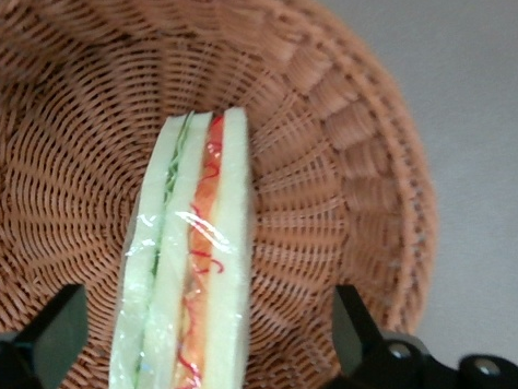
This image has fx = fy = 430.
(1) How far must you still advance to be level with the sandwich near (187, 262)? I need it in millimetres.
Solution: 15 mm in the pointing direction.
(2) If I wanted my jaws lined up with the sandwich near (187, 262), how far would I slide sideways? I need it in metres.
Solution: For the sandwich near (187, 262): 0.015 m to the left.
